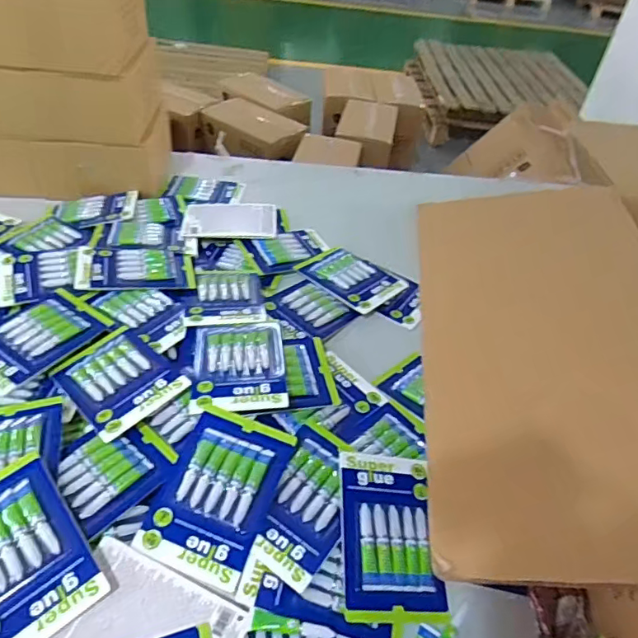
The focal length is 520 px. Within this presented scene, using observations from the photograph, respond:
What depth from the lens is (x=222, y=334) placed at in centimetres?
70.8

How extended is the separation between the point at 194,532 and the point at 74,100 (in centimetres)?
77.3

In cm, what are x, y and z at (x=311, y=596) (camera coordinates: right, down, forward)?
(-0.8, 27.4, 51.6)

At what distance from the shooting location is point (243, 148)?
7.761 ft

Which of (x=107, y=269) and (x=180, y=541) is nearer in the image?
(x=180, y=541)

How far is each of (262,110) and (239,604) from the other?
7.107 ft

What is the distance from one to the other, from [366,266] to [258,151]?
1506mm

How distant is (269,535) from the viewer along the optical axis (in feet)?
1.79

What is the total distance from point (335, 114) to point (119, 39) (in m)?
1.82

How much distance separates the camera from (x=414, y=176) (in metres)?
1.25

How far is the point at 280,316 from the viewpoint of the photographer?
2.622 ft

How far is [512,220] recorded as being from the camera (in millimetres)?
572

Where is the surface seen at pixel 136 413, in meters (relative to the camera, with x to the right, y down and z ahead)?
(-0.212, 0.110, 0.608)

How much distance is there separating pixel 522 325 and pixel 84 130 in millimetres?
834

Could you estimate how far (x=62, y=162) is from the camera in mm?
986

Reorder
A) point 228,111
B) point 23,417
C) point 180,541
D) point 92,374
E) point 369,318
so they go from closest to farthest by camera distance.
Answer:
point 180,541, point 23,417, point 92,374, point 369,318, point 228,111

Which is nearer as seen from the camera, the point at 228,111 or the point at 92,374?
the point at 92,374

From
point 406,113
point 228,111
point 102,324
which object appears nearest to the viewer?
point 102,324

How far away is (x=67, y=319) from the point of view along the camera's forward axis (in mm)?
714

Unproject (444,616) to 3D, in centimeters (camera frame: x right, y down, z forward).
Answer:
(12.8, 30.3, 53.1)

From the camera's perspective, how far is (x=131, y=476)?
561mm

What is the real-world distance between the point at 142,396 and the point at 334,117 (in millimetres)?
2280

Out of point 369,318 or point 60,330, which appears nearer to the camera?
point 60,330
